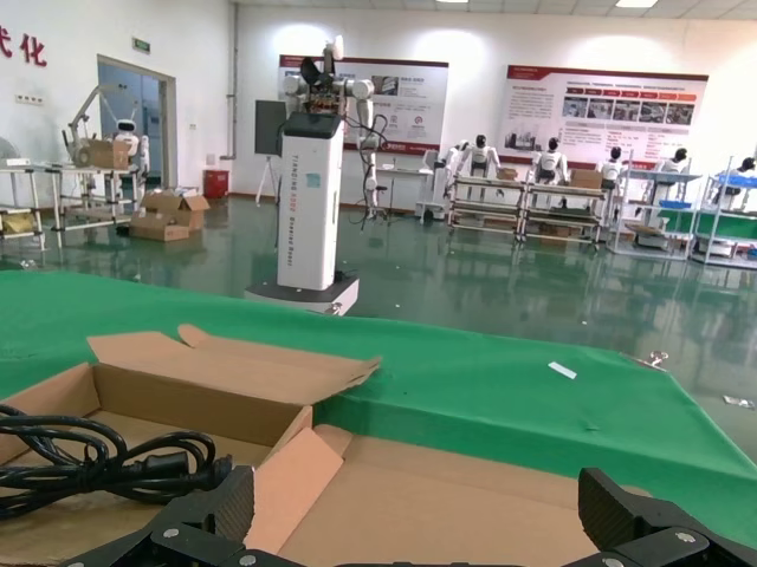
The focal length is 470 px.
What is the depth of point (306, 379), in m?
0.558
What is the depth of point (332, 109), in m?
2.576
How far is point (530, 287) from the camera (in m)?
4.042
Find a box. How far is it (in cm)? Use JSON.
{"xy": [582, 177], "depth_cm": 578.8}
